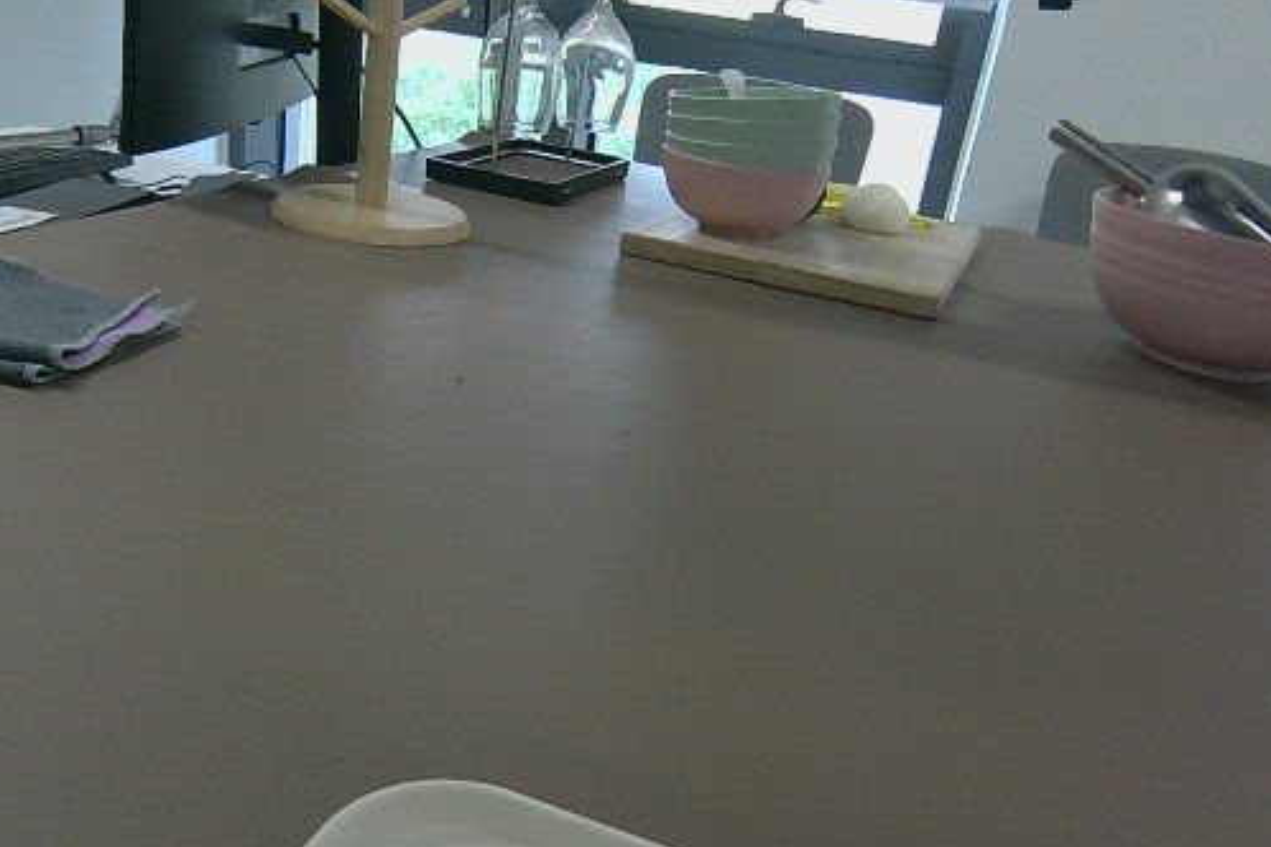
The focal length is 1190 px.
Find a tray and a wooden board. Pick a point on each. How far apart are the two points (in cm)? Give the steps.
Tray: at (532, 172), depth ≈ 112.4 cm
Wooden board: at (904, 274), depth ≈ 87.9 cm
Offset across the image ≈ 30.8 cm
Depth offset = 112.4 − 87.9 = 24.5 cm
Distance = √(offset across the image² + depth offset²) = √(30.8² + 24.5²) = 39.4 cm
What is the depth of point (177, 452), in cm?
48.4
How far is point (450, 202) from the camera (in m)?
1.002
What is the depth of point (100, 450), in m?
0.478
